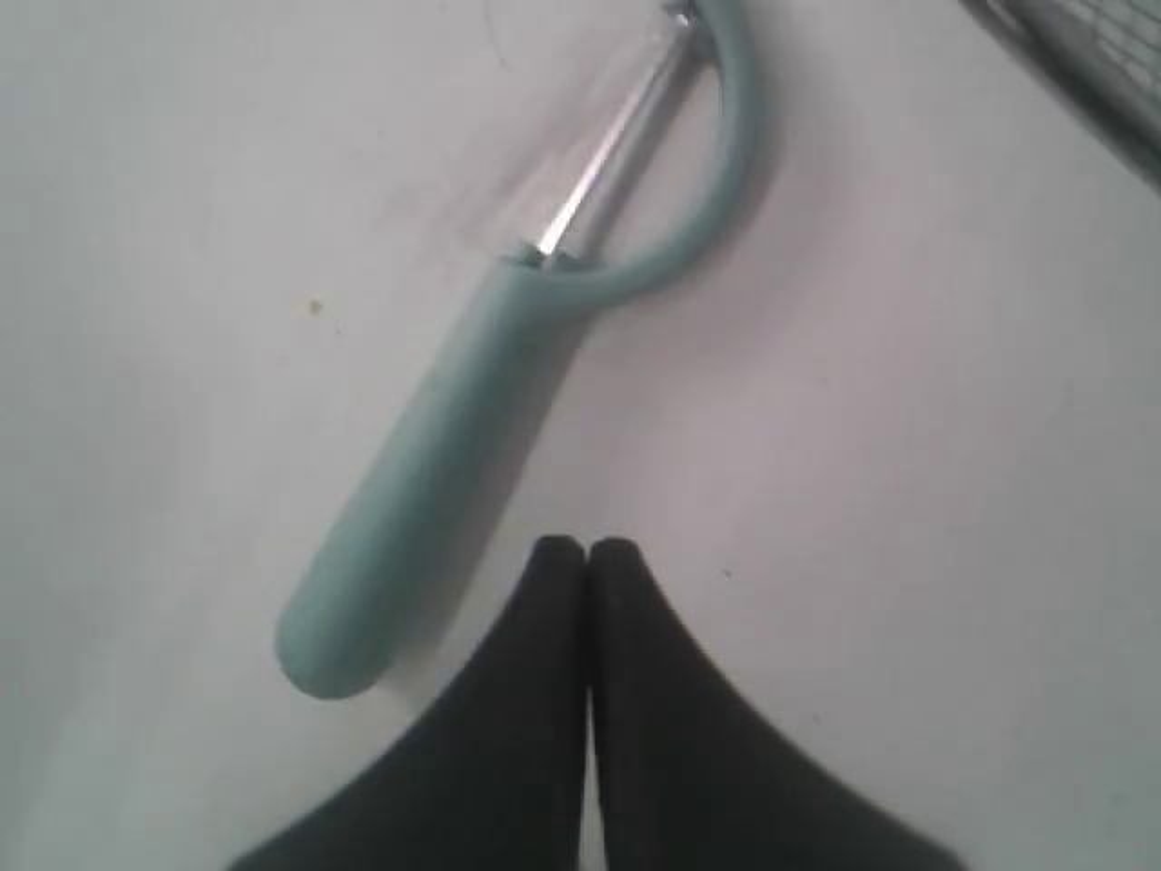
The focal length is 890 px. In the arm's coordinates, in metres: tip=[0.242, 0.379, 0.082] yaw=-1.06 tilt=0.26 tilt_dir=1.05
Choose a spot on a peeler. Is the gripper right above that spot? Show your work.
Peeler: at (436, 490)
Where the gripper would land: (623, 522)
Gap right in the image: about -0.038 m
Gap up in the image: about 0.005 m
Image right, in the arm's axes = (cos(yaw), sin(yaw)) = (cos(-1.06), sin(-1.06)) = (0.489, -0.872)
Image up, in the arm's axes = (-sin(yaw), cos(yaw)) = (0.872, 0.489)
Move = gap right * image right + gap up * image up = -0.038 * (0.489, -0.872) + 0.005 * (0.872, 0.489) = (-0.014, 0.036) m
New position = tip + move = (0.242, 0.379) + (-0.014, 0.036) = (0.228, 0.415) m
Distance to move = sqrt((-0.014)^2 + 0.036^2) = 0.039 m
Lined up (within 0.02 m)? 0.039 >= 0.02, so no
